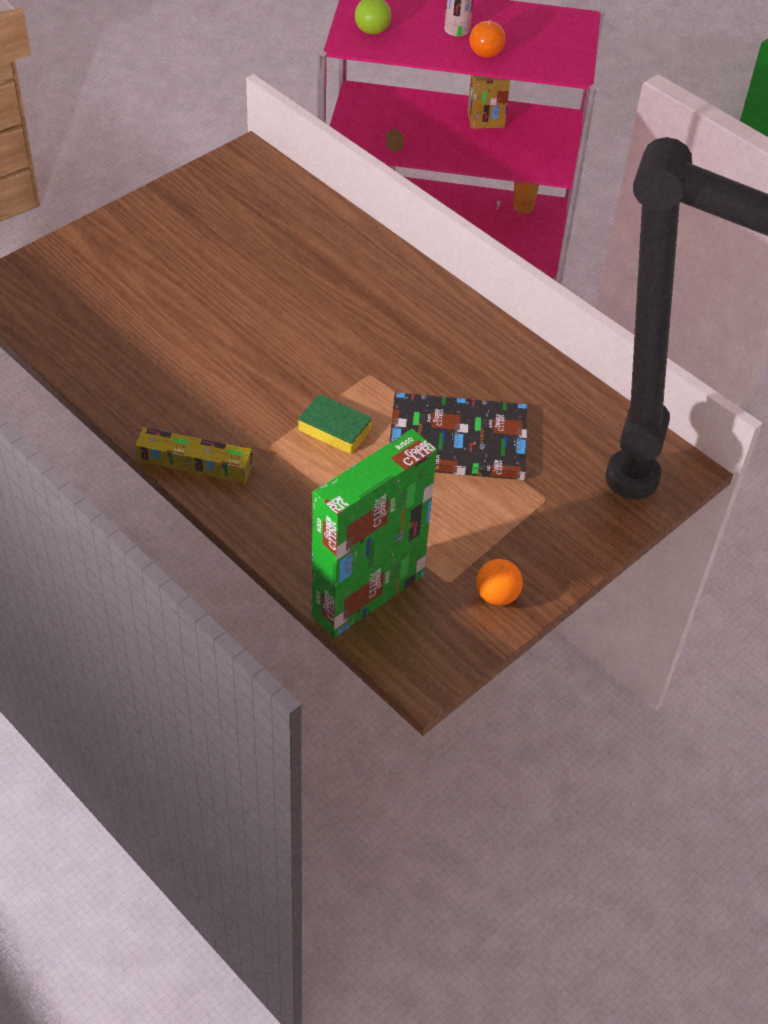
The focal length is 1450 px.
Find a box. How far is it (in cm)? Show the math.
Pixel: (194, 455)
Endpoints: (136, 443), (251, 466)
Size in pixels = √((251 − 136)² + (466 − 443)²) = 117 px
Real size ≈ 20.1 cm
Distance = focal length × real size ÷ size in pixels = 1450 × 20.1 ÷ 117 = 249.1 cm
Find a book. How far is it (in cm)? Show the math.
Pixel: (466, 433)
Endpoints: (391, 430), (525, 442)
Size in pixels = √((525 − 391)² + (442 − 430)²) = 135 px
Real size ≈ 23.7 cm
Distance = focal length × real size ÷ size in pixels = 1450 × 23.7 ÷ 135 = 254.6 cm
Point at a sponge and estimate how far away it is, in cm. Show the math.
Pixel: (335, 423)
Endpoints: (305, 410), (364, 437)
Size in pixels = √((364 − 305)² + (437 − 410)²) = 65 px
Real size ≈ 11.6 cm
Distance = focal length × real size ÷ size in pixels = 1450 × 11.6 ÷ 65 = 258.8 cm
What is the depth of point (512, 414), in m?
2.58
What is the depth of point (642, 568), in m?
2.89
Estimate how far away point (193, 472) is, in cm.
248.9
